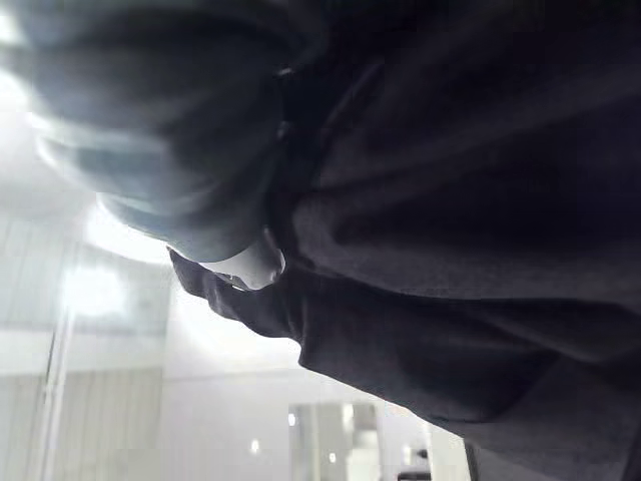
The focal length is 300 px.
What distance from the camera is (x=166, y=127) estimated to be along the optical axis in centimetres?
4.1

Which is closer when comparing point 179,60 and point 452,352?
point 179,60

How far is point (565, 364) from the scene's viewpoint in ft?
0.248

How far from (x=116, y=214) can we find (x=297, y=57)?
0.164ft

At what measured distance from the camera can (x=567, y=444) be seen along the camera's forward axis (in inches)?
3.11

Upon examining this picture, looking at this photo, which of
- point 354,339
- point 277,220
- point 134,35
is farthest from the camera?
point 354,339

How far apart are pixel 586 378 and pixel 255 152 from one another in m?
0.093

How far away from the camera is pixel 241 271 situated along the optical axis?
83 millimetres

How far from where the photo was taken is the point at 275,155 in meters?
0.067

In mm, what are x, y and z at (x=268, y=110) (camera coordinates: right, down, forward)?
(-8, -25, 53)

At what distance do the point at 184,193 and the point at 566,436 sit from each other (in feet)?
0.358

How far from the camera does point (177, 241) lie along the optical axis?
63mm

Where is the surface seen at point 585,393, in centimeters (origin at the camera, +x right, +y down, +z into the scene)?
(6.7, 3.5, 7.3)

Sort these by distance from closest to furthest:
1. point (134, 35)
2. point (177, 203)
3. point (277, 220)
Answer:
1. point (134, 35)
2. point (177, 203)
3. point (277, 220)

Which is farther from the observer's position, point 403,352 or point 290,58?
point 403,352

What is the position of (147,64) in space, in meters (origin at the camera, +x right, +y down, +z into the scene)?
(-0.020, -0.022, 0.036)

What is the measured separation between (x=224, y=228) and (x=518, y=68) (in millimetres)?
67

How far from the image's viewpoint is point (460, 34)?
5.2 cm

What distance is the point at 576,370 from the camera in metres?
0.074

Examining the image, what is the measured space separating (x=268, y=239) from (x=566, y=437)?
94 mm

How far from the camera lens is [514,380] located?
0.268 ft

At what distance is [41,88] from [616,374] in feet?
0.395

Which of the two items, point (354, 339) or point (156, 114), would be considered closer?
point (156, 114)
